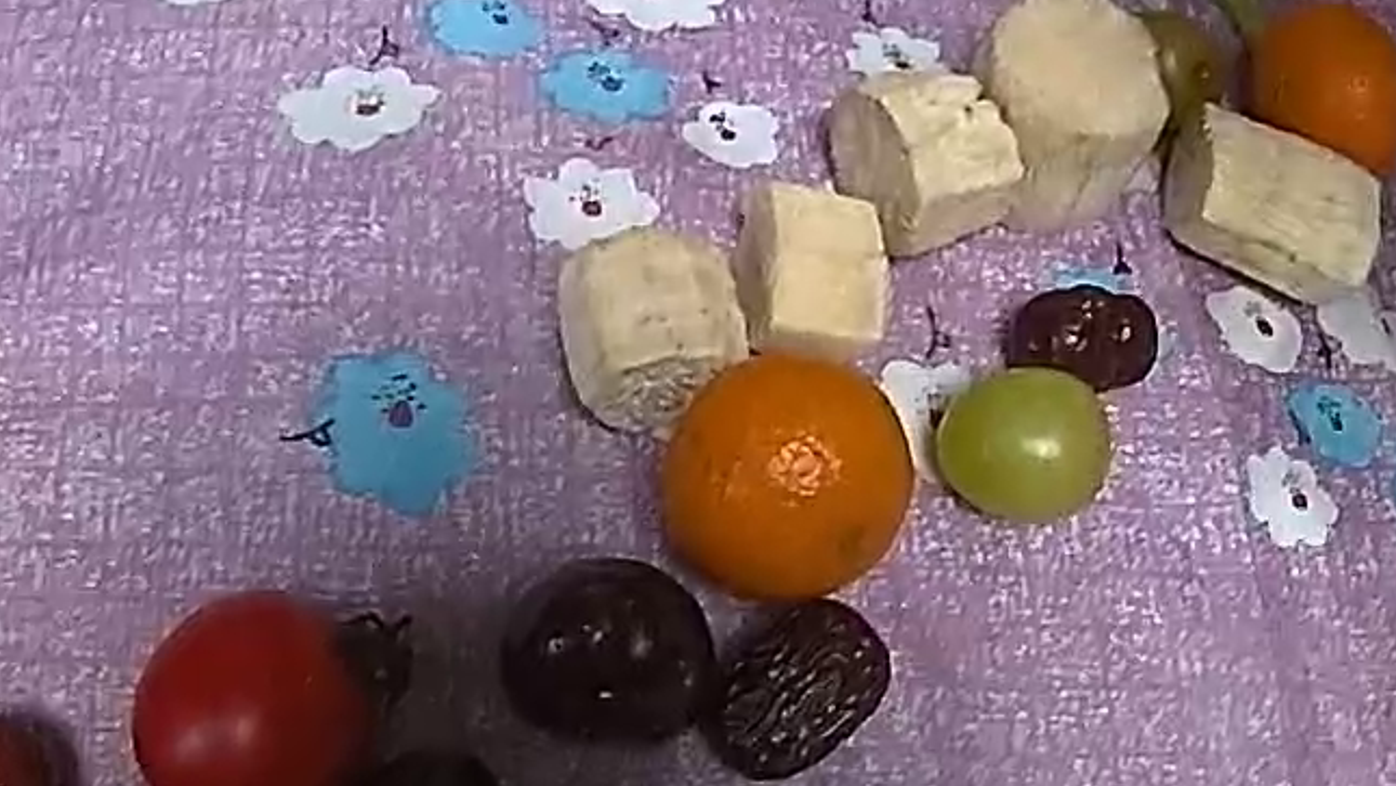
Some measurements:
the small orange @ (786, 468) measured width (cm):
3.4
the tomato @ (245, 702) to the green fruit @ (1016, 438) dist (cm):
11.7
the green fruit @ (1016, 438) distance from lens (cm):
18.8
